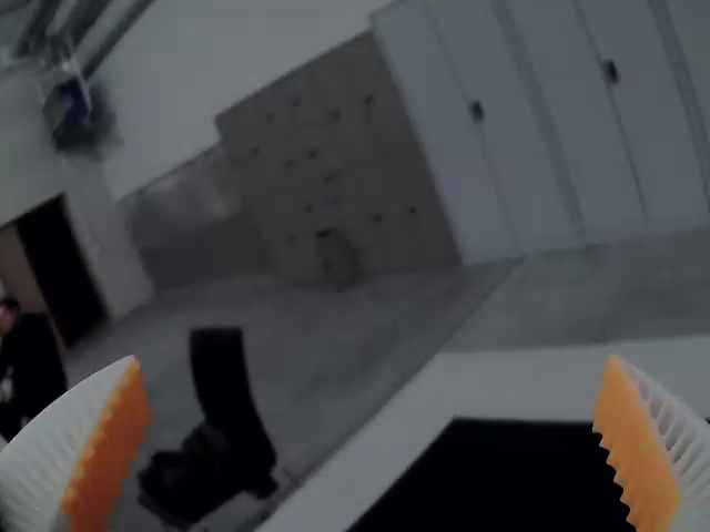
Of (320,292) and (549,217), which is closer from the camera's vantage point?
(549,217)

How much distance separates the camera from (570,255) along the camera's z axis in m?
3.639

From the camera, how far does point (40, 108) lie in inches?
243.84

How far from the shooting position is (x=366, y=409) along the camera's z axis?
9.618ft

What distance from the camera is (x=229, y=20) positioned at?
4.623 m

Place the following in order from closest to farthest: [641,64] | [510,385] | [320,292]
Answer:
[510,385] < [641,64] < [320,292]

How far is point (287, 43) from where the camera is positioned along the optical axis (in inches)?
172.38

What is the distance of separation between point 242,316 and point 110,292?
2550 millimetres

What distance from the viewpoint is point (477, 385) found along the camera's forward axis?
1227mm

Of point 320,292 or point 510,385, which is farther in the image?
point 320,292

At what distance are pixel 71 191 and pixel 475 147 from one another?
16.667 ft

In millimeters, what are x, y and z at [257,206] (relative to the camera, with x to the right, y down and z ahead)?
(-946, -638, 5451)

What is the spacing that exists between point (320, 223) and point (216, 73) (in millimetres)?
1652

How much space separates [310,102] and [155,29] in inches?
84.34

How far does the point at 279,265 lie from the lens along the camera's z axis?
18.592 ft

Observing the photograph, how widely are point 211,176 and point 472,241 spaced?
292.5 cm

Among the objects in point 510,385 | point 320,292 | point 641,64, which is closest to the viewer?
point 510,385

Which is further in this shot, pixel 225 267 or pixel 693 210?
pixel 225 267

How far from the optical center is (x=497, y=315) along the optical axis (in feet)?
10.914

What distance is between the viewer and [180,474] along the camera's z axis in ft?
5.803

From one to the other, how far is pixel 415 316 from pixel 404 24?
1886 millimetres

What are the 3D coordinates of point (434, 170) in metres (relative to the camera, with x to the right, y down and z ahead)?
(0.484, -0.731, 4.119)

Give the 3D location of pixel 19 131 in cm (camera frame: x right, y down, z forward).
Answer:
(-406.4, -173.1, 595.1)
